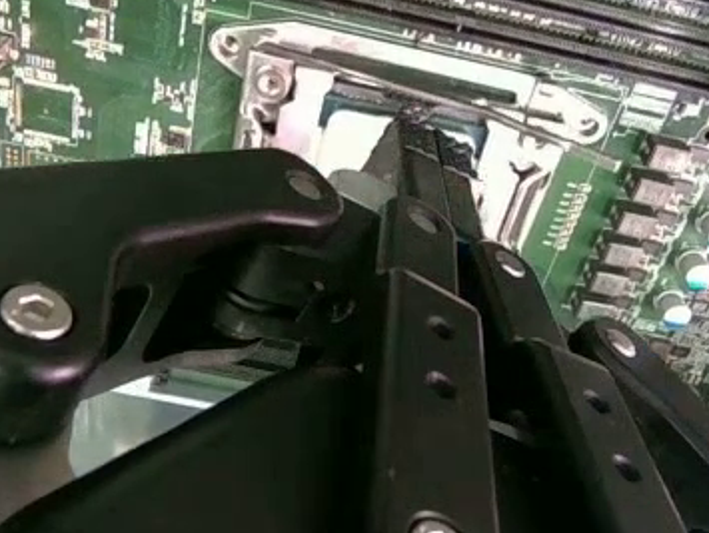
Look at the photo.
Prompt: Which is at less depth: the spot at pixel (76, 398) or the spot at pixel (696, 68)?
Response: spot at pixel (76, 398)

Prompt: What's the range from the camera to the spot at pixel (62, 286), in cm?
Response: 7.5

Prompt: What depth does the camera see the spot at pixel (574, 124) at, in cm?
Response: 20.3

